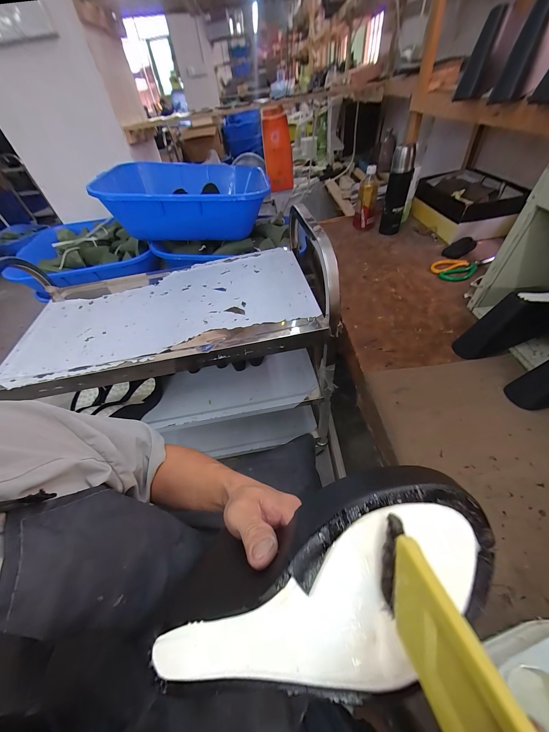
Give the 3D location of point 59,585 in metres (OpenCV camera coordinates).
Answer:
(-0.146, 0.148, 0.158)

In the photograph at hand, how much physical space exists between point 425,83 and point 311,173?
0.848 metres

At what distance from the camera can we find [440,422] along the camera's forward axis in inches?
17.00

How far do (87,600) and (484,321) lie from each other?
0.670 m

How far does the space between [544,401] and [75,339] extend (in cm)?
100.9

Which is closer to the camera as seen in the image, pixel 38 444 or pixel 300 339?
pixel 38 444

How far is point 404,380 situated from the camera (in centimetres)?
48.7

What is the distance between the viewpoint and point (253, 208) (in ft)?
2.831

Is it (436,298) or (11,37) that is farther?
(11,37)

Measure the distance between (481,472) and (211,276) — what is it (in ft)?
2.600

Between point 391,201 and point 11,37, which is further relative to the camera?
point 11,37

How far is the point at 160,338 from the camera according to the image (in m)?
0.615

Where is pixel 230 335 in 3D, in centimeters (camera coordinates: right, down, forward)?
(-11.0, -7.4, 60.0)

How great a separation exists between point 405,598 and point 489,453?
1.315ft

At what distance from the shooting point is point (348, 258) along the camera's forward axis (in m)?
0.837

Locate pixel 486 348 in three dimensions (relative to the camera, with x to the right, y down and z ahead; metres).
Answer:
(0.414, -0.034, 0.500)

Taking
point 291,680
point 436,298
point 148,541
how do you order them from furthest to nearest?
1. point 436,298
2. point 148,541
3. point 291,680

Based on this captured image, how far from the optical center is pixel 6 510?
0.522 feet

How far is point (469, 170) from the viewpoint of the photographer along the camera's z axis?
0.925 m

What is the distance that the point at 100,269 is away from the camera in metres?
0.948

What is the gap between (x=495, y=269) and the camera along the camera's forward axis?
536 millimetres

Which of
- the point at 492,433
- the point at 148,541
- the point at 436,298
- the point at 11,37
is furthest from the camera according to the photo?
the point at 11,37

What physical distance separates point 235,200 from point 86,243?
2.371ft
